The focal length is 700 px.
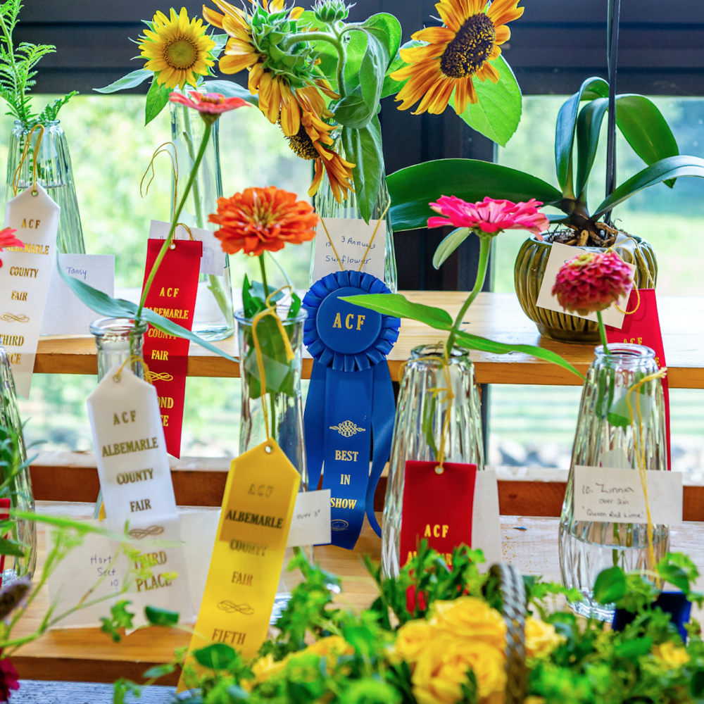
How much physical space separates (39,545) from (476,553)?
0.53m

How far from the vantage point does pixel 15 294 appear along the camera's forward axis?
29.5 inches

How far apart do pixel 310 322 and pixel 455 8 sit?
0.33 meters

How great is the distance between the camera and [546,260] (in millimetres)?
733

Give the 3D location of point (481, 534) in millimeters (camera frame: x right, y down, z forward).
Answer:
(116, 164, 629)

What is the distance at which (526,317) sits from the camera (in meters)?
0.84

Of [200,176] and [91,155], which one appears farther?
[91,155]

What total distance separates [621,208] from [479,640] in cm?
99

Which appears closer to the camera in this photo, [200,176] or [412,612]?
[412,612]

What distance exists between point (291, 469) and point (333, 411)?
0.19 metres

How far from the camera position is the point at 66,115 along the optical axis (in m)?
1.21

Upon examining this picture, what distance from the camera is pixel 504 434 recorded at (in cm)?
129

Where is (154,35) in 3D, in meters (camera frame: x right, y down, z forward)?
(-0.19, -0.31, 0.68)

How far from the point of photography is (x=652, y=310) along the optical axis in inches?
27.8

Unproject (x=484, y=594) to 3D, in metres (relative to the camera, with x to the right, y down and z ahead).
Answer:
(0.09, 0.17, 0.50)

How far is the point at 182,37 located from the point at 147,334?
299 millimetres

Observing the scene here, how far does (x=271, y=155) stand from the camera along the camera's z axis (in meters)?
1.22

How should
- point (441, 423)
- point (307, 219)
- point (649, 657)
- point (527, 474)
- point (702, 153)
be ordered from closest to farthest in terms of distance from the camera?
point (649, 657)
point (307, 219)
point (441, 423)
point (527, 474)
point (702, 153)

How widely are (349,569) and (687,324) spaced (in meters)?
0.50

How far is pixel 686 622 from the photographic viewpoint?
1.68 ft

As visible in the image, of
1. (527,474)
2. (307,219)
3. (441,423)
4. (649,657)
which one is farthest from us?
(527,474)

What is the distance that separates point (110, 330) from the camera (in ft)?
2.01

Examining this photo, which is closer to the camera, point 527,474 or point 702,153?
point 527,474
